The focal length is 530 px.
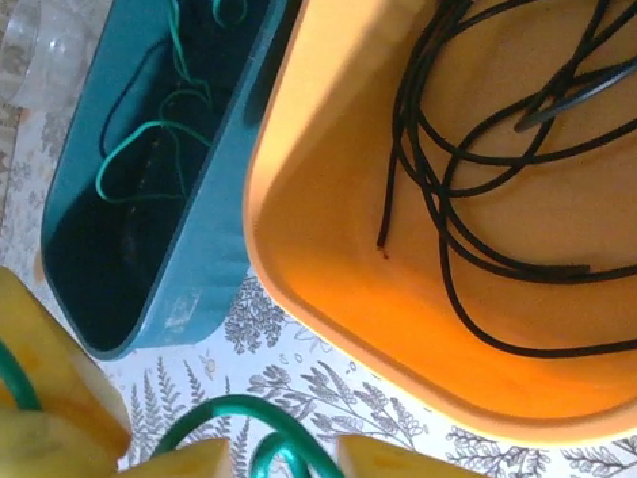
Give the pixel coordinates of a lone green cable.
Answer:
(309,457)

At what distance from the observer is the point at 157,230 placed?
0.36 metres

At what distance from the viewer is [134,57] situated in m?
0.34

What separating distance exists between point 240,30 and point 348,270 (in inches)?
7.36

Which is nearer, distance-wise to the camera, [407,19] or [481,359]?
[481,359]

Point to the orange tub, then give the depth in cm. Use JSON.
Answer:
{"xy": [384, 329], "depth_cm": 18.6}

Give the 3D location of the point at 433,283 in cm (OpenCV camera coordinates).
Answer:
(4.7, 1.9, 22.2)

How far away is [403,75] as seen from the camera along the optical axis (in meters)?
0.24

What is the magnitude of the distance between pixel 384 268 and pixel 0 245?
0.55m

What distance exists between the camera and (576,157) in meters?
0.19

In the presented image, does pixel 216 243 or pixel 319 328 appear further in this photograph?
pixel 216 243

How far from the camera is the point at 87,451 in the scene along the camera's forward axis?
0.07 metres

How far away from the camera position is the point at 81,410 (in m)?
0.07

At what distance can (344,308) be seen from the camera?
0.20 meters

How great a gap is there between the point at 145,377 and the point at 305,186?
0.692 ft

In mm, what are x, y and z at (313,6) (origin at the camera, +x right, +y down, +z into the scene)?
(-2, -89, 205)

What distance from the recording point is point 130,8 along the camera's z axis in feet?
1.07

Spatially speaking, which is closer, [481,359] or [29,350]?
[29,350]

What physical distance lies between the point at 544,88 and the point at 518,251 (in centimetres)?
6.0
